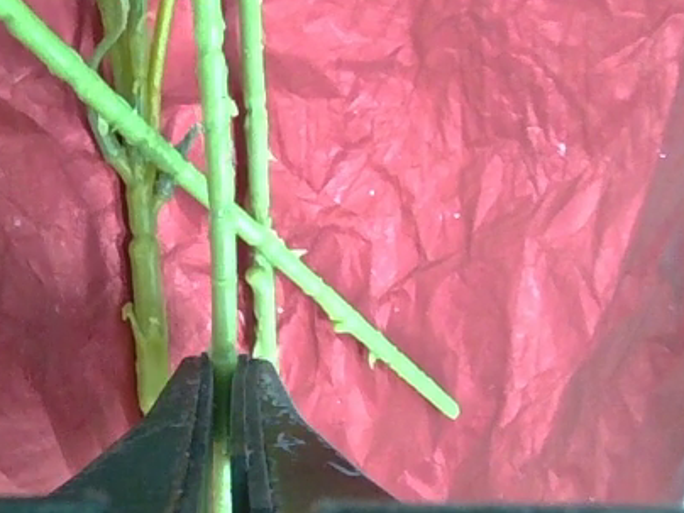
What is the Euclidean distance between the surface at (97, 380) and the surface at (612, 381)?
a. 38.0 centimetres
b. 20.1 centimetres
b. 20.1 centimetres
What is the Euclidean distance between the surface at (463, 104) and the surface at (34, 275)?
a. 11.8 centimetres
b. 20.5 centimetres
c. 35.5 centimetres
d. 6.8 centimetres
a. 11.8 centimetres
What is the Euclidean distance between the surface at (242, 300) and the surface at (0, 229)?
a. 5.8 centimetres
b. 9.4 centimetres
a. 5.8 centimetres
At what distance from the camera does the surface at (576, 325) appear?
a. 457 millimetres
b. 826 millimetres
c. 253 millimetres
c. 253 millimetres
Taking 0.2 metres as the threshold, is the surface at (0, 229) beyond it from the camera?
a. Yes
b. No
b. No
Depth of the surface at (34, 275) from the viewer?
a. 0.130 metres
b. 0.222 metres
a. 0.130 metres
